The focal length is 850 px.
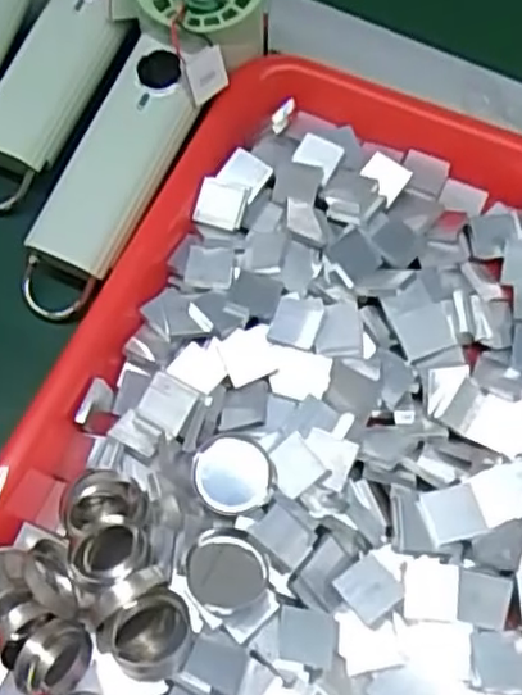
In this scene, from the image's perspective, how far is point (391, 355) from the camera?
0.358 meters

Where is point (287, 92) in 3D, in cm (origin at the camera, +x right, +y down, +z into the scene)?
(1.2, -12.0, 40.5)

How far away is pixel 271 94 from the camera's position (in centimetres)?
40.1

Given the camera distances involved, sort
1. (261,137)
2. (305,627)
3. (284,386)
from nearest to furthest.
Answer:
(305,627) < (284,386) < (261,137)

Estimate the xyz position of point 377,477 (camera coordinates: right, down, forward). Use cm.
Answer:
(4.5, 5.0, 33.2)

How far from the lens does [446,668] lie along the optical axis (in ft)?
1.036

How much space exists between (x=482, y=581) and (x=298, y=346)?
0.375 ft

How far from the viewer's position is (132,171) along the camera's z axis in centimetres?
37.6

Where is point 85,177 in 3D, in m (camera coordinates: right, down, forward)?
(-0.078, -0.075, 0.374)

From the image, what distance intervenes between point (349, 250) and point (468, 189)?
71mm

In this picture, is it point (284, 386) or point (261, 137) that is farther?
point (261, 137)

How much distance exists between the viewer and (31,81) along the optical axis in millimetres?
389

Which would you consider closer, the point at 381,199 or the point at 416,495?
the point at 416,495

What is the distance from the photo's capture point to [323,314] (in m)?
0.361

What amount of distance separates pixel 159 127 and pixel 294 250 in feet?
0.271

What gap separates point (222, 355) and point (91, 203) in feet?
0.292

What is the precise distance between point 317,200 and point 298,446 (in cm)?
11.6

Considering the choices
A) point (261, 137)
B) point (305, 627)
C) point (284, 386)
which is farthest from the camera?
point (261, 137)

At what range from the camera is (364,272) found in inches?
14.66

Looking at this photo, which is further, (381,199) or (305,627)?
(381,199)

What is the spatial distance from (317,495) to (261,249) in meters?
0.113

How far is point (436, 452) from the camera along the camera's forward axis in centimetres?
34.4

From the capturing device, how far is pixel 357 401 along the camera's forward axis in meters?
0.344
